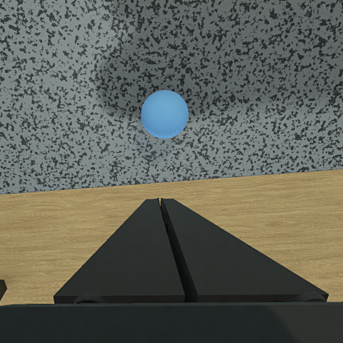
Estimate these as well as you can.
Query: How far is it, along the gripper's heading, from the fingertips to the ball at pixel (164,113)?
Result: 132 millimeters
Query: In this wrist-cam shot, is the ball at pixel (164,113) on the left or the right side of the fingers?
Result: right
